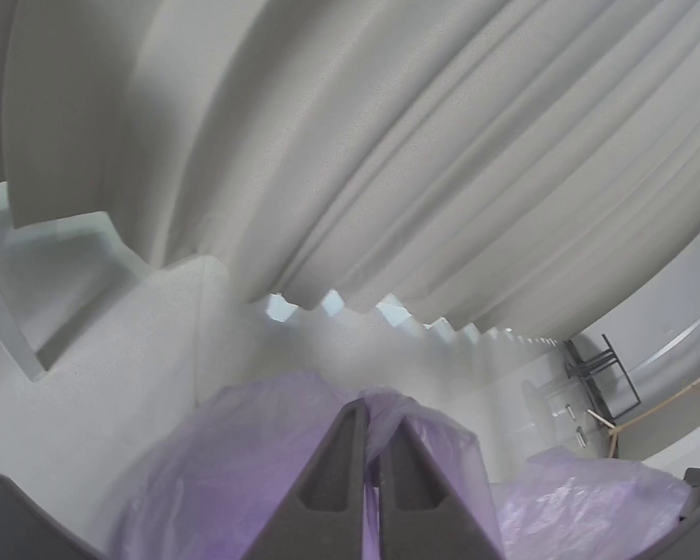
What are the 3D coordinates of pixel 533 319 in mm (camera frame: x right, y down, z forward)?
(903, 209, 1171)

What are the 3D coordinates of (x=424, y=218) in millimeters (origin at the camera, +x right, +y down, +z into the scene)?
(131, -107, 455)

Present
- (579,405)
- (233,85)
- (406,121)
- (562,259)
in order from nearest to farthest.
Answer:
(233,85)
(406,121)
(562,259)
(579,405)

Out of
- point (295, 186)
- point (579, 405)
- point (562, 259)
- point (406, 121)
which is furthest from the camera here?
point (579, 405)

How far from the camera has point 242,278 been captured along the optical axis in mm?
426

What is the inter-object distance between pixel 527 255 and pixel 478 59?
521 millimetres

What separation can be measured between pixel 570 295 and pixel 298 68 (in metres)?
1.34

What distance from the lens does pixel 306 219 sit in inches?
14.08

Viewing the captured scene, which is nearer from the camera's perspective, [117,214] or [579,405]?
[117,214]

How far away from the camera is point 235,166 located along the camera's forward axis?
33.2 cm

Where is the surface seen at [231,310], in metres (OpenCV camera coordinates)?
(-0.205, 0.054, 0.451)

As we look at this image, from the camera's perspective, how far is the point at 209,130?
24.8 centimetres

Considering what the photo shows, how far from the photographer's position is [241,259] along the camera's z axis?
0.41 meters

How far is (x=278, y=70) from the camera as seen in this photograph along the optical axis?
24.3cm

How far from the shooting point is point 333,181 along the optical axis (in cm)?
31.7

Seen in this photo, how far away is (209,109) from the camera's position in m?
0.22

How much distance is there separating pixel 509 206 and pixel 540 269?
11.14 inches

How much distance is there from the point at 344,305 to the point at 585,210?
0.64m

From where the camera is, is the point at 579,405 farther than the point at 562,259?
Yes

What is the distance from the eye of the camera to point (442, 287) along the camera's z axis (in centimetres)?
65.9

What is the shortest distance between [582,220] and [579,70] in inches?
16.10

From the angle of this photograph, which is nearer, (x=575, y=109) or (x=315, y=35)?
(x=315, y=35)

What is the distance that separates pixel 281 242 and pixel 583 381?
9.152ft
